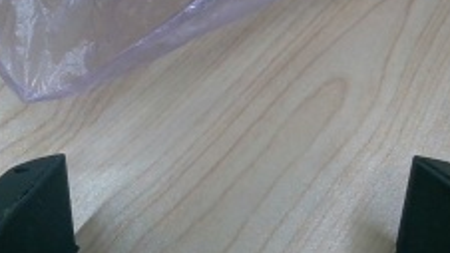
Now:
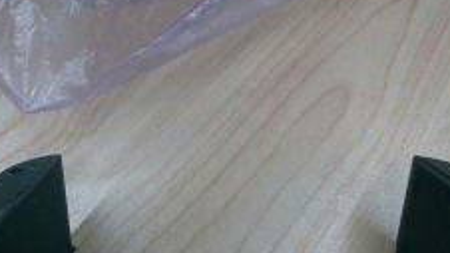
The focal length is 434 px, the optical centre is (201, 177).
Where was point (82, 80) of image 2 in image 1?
[82, 70]
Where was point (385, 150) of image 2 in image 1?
[381, 140]
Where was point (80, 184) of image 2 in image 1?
[81, 172]
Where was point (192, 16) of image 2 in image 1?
[191, 8]
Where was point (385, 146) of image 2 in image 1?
[382, 137]
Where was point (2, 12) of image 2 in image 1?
[4, 3]
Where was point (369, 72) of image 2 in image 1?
[367, 65]
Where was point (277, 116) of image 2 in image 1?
[275, 107]
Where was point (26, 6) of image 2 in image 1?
out of view
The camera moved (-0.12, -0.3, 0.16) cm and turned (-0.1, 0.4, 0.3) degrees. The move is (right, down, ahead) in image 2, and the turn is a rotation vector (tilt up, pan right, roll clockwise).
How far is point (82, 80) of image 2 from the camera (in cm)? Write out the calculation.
Same point in image 1: (82, 70)
Lens distortion: small
With the camera's turn undone = (82, 70) rotated by (0.1, -0.4, -0.3) degrees = (78, 70)
Parallax in y = 70 - 80 = -10 px
Pixels from centre = 70 - 177 = -107 px
Depth = (focal length * move down - pixels from centre * move ahead) / parallax = (434 * (-0.3) - (-107) * 0.16) / (-10) = (-130.2 - (-17.12)) / (-10) = -113.08 / (-10) = 11.3 cm
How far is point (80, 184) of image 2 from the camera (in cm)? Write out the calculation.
Same point in image 1: (81, 172)
Lens distortion: small
With the camera's turn undone = (81, 172) rotated by (0.1, -0.4, -0.3) degrees = (78, 172)
Parallax in y = 172 - 184 = -12 px
Pixels from centre = 172 - 177 = -5 px
Depth = (focal length * move down - pixels from centre * move ahead) / parallax = (434 * (-0.3) - (-5) * 0.16) / (-12) = (-130.2 - (-0.8)) / (-12) = -129.4 / (-12) = 10.8 cm
